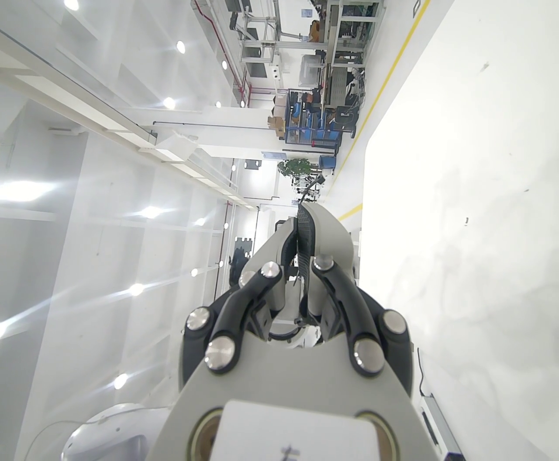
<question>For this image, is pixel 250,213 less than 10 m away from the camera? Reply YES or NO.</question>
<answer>YES</answer>
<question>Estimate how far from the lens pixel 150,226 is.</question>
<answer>5.3 m</answer>
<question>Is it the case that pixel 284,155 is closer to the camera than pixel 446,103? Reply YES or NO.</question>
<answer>NO</answer>
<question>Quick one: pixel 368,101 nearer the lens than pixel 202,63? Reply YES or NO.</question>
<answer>YES</answer>
